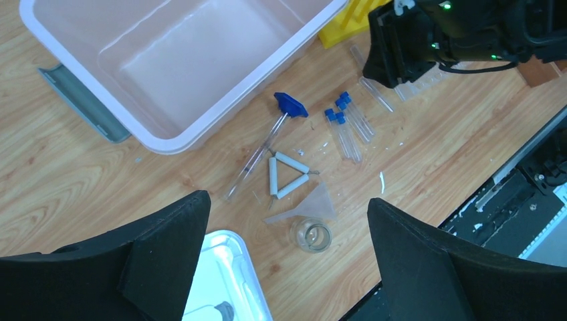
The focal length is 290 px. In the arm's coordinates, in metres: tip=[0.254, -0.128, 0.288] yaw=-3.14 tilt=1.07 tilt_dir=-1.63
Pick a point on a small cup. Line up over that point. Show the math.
Small cup: pixel (311, 235)
Going straight down, the gripper lands at: (265, 211)
Error right in the picture ~ 0.056 m
Error up in the picture ~ -0.030 m
Picture right, in the arm's axes = (cos(yaw), sin(yaw)) = (cos(-3.14), sin(-3.14)) = (-1.000, -0.002)
Picture up, in the arm's axes = (-sin(yaw), cos(yaw)) = (0.002, -1.000)
Move = error right * picture right + error up * picture up = 0.056 * (-1.000, -0.002) + (-0.030) * (0.002, -1.000) = (-0.056, 0.030) m
Goal = tip + move = (0.254, -0.128) + (-0.056, 0.030) = (0.198, -0.098) m
Length of the move = sqrt((-0.056)**2 + 0.030**2) = 0.064 m
Lined up to begin with (within 0.02 m)? 0.064 >= 0.02, so no
